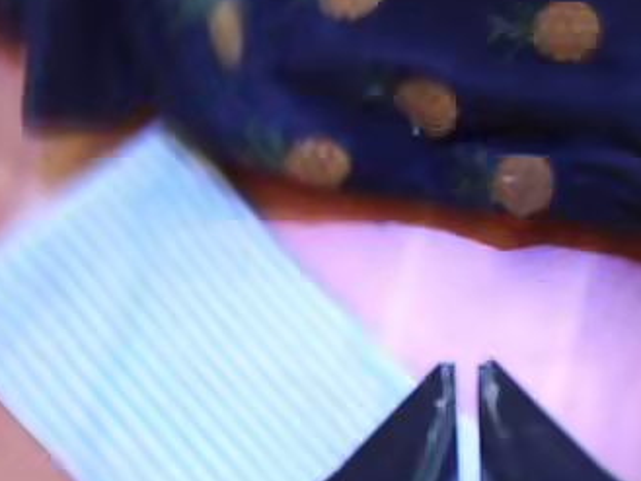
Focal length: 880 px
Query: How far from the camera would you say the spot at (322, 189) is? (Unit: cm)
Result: 22.3 cm
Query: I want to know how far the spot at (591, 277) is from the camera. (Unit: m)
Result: 0.212 m
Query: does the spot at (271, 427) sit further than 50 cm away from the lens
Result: no
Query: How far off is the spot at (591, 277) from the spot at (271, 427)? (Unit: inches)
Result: 3.3 in
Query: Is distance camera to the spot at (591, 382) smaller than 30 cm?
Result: yes
